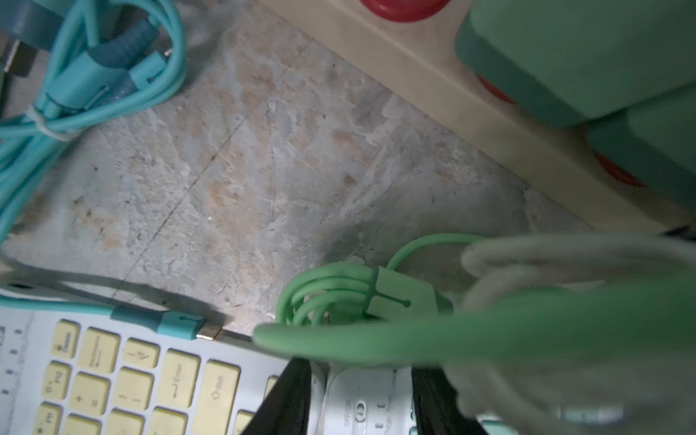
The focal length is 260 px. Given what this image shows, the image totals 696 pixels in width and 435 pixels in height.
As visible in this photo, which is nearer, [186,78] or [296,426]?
[296,426]

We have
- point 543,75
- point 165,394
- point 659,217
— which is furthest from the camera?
point 165,394

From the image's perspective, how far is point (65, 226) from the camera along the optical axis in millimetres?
114

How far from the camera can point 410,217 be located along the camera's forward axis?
10.9cm

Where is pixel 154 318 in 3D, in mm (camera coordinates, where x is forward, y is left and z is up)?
(106, 77, -37)

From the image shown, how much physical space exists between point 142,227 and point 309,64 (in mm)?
96

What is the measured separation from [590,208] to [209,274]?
157 mm

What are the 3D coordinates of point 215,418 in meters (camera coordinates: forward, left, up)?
(0.110, 0.055, -0.078)

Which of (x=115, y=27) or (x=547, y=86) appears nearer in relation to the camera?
(x=547, y=86)

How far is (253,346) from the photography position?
0.111m

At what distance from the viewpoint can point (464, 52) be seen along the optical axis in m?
0.069

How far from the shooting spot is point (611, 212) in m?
0.091

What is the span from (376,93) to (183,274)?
11.0cm

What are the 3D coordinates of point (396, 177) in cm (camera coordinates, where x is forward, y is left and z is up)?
(10.9, -2.1, 1.6)

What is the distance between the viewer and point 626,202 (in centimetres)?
8.2

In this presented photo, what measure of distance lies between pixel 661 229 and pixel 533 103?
0.224 ft

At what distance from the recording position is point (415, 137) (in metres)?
0.108

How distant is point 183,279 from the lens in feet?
0.370

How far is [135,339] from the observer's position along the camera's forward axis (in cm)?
11.0

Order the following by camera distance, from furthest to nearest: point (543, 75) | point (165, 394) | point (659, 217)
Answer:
point (165, 394), point (659, 217), point (543, 75)

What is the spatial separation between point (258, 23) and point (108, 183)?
0.293 feet

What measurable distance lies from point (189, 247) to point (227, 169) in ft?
0.116
